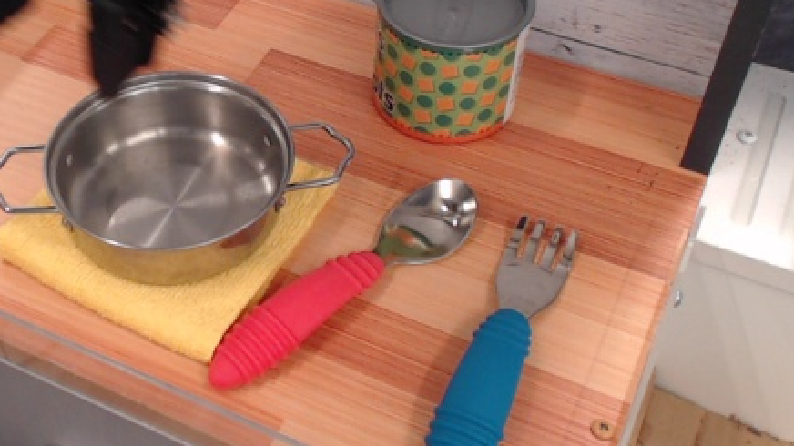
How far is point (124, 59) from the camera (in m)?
0.376
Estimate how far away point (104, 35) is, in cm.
36.8
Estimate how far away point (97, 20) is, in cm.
36.4
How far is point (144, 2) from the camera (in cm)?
36.0
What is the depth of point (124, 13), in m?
0.358
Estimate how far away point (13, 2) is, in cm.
42.2
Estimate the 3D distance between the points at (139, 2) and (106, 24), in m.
0.013
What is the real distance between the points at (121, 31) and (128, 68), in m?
0.036
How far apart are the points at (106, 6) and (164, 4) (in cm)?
1.9
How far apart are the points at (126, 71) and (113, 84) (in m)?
0.012
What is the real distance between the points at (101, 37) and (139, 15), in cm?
1.5
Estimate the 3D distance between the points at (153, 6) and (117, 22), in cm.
1.3
